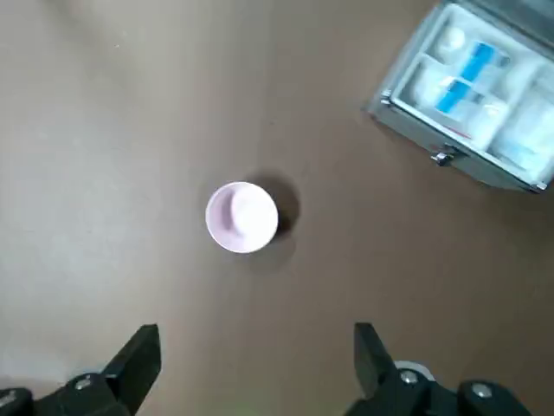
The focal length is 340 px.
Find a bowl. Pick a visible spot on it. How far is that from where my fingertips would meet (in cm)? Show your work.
Where the fingertips would meet: at (259, 327), depth ≈ 15.6 cm
Bowl: at (241, 217), depth ≈ 60.4 cm
Ahead = object depth - fingertip depth = 60.4 - 15.6 = 44.8 cm
Right of the fingertips ≈ -5.8 cm
Down from the fingertips ≈ -3.9 cm
Straight-line distance = sqrt(ahead^2 + right^2 + down^2) = sqrt(44.8^2 + (-5.8)^2 + (-3.9)^2) = 45.3 cm
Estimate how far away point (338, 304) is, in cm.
61.5
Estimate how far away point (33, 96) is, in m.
0.597
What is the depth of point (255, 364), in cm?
64.3
